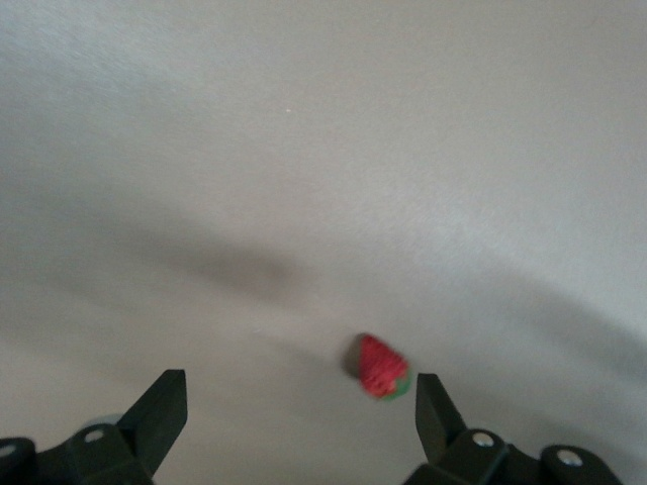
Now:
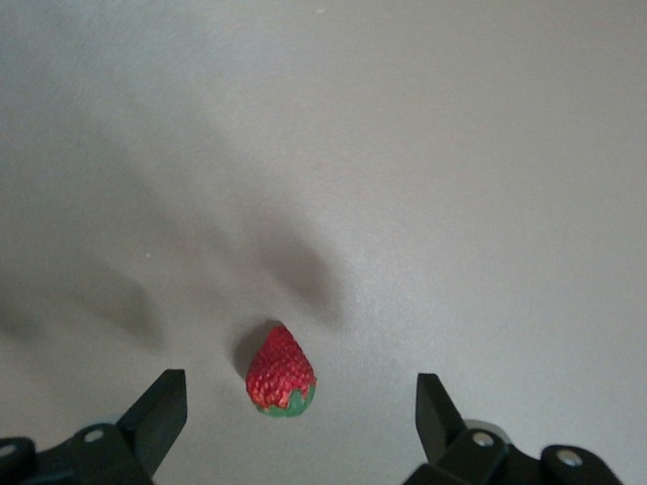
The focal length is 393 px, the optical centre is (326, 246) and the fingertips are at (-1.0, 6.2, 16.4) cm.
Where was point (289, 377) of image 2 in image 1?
[389, 370]
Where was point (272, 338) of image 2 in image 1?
[365, 348]
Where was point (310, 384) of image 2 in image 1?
[405, 368]
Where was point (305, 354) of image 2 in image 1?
[391, 350]
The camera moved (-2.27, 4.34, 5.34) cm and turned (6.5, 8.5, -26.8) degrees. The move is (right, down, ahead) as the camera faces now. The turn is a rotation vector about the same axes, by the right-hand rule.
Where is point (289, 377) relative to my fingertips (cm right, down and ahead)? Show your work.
In image 1: (389, 370)
Lens distortion: small
With the camera's turn undone = (389, 370) rotated by (-6.5, -8.5, 26.8) degrees = (258, 422)
Shift in y = 422 - 377 = 45 px
Pixels from centre = 422 - 246 = 176 px
Depth = (focal length × move down - pixels from centre × move ahead) / shift = (393 × 4.34 - 176 × 5.34) / 45 = (1705.62 - 939.84) / 45 = 765.78 / 45 = 17.0 cm
Right of the camera = (x - centre x) × depth / focal length = (289 - 326) × 17.0 / 393 = -1.6 cm
Down from the camera = (y - centre y) × depth / focal length = (377 - 246) × 17.0 / 393 = 5.7 cm
From the fingertips = (right, down, depth) - fingertips = (-1.6, 5.7, 17.0) - (-1.0, 6.2, 16.4) = (-0.6, -0.5, 0.6) cm
Between the fingers? maybe
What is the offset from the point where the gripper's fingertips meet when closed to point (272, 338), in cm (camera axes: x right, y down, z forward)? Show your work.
In image 1: (365, 348)
Lens distortion: small
With the camera's turn undone = (365, 348) rotated by (-6.5, -8.5, 26.8) degrees = (246, 390)
Shift in y = 390 - 338 = 52 px
Pixels from centre = 390 - 246 = 144 px
Depth = (focal length × move down - pixels from centre × move ahead) / shift = (393 × 4.34 - 144 × 5.34) / 52 = (1705.62 - 768.96) / 52 = 936.66 / 52 = 18.0 cm
Right of the camera = (x - centre x) × depth / focal length = (272 - 326) × 18.0 / 393 = -2.5 cm
Down from the camera = (y - centre y) × depth / focal length = (338 - 246) × 18.0 / 393 = 4.2 cm
From the fingertips = (right, down, depth) - fingertips = (-2.5, 4.2, 18.0) - (-1.0, 6.2, 16.4) = (-1.5, -2.0, 1.6) cm
Between the fingers? no
